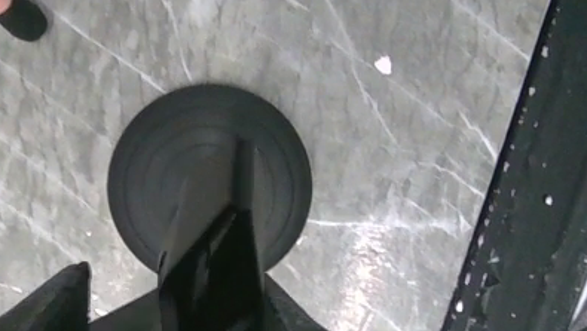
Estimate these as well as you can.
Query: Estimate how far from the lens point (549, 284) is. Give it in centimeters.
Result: 36.9 cm
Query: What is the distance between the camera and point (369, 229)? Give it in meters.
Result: 0.361 m
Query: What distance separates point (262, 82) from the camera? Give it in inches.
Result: 13.7 in
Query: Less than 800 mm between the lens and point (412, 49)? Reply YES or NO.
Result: YES
